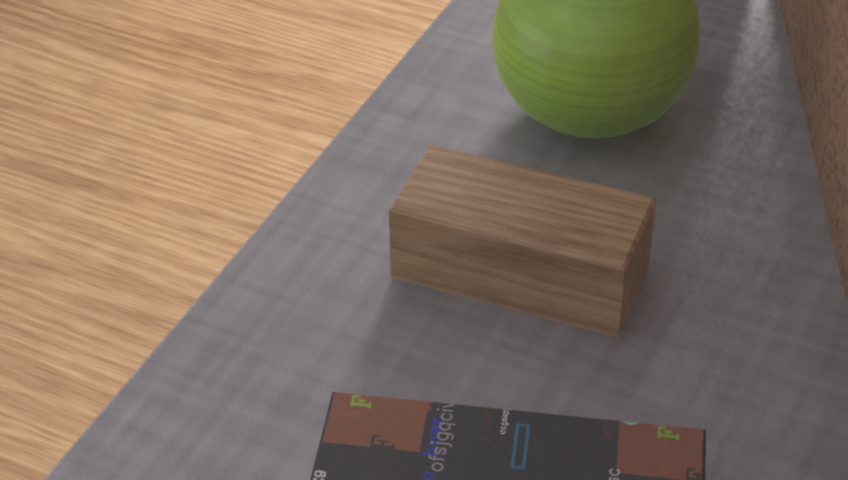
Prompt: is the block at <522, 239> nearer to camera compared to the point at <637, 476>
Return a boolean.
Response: false

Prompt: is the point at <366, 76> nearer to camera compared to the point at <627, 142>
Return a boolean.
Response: false

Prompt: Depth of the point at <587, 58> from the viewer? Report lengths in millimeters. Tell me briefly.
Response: Looks like 448 mm.

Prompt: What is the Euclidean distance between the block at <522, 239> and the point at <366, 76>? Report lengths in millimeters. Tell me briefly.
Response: About 1338 mm, straight-line.

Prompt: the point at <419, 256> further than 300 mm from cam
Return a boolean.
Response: true

